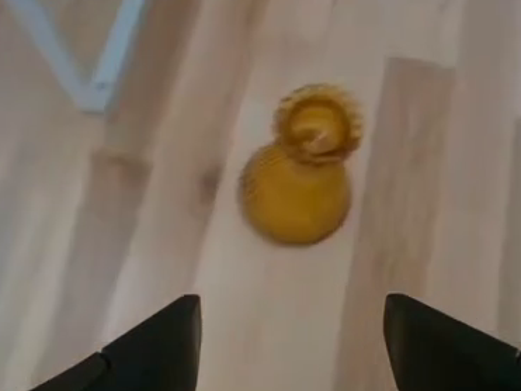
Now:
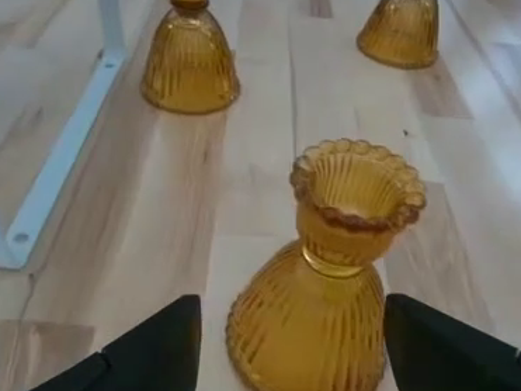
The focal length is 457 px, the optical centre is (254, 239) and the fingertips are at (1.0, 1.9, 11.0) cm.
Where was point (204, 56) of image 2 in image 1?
out of view
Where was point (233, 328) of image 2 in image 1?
[244, 180]
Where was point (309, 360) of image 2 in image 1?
[290, 214]
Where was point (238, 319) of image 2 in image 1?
[248, 174]
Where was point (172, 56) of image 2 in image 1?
out of view
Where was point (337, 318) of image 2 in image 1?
[312, 189]
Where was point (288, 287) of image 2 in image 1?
[280, 169]
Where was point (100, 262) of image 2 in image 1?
[158, 112]
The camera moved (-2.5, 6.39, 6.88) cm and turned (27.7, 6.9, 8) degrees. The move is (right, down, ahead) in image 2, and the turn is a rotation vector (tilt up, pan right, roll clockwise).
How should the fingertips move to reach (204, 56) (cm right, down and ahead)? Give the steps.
In image 1: out of view, so can't triangulate
Estimated depth ≈ 29.6 cm
Right of the camera = (x - centre x) * depth / focal length = (204 - 254) * 29.6 / 457 = -3.2 cm
Down from the camera = (y - centre y) * depth / focal length = (56 - 239) * 29.6 / 457 = -11.9 cm
From the fingertips = (right, down, depth) - fingertips = (-3.2, -11.9, 29.6) - (1.0, 1.9, 11.0) = (-4.2, -13.8, 18.6) cm
Between the fingers? no
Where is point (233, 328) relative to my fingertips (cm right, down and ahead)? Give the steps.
In image 1: (244, 180)
Lens distortion: small
With the camera's turn undone = (244, 180) rotated by (-27.7, -6.9, -8) degrees = (193, 415)
Shift in y = 415 - 328 = 87 px
Pixels from centre = 415 - 239 = 176 px
Depth = (focal length * move down - pixels from centre * move ahead) / shift = (457 * 6.39 - 176 * 6.88) / 87 = (2920.23 - 1210.88) / 87 = 1709.35 / 87 = 19.6 cm
Right of the camera = (x - centre x) * depth / focal length = (233 - 254) * 19.6 / 457 = -0.9 cm
Down from the camera = (y - centre y) * depth / focal length = (328 - 239) * 19.6 / 457 = 3.8 cm
From the fingertips = (right, down, depth) - fingertips = (-0.9, 3.8, 19.6) - (1.0, 1.9, 11.0) = (-1.9, 1.9, 8.6) cm
Between the fingers? no
